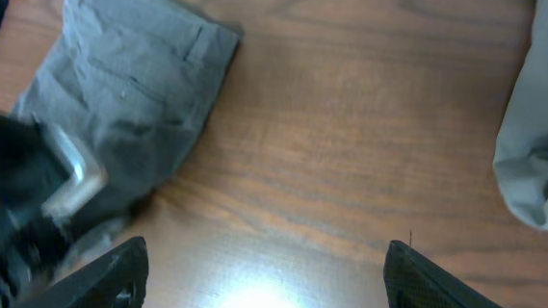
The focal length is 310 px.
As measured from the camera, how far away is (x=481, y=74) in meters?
0.276

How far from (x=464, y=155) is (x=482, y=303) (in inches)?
9.55

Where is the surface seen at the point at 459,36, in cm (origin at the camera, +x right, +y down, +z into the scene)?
(17.0, -10.8, 28.7)

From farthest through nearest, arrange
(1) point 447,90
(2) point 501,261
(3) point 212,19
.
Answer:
(3) point 212,19 > (1) point 447,90 > (2) point 501,261

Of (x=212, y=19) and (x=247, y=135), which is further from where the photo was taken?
(x=212, y=19)

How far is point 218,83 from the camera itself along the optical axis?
0.354m

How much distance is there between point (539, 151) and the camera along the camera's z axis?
236 mm

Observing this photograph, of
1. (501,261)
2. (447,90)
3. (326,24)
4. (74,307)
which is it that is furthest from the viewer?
(326,24)

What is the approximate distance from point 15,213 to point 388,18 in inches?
13.74

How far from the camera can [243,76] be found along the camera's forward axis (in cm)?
34.7

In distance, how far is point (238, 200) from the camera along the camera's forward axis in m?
0.323

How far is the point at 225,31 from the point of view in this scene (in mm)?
353

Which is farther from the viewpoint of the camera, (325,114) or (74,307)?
(325,114)

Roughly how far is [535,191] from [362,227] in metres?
0.127

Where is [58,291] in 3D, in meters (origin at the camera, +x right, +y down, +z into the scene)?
(-0.046, 0.029, 0.065)

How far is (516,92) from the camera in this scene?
9.98 inches

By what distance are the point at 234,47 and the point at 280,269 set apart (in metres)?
0.245

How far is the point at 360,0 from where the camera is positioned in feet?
1.055

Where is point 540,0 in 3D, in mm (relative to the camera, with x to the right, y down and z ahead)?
(220, -127, 259)

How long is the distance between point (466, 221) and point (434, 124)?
0.086 meters

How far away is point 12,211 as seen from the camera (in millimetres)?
198

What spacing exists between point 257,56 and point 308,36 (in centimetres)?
6.0
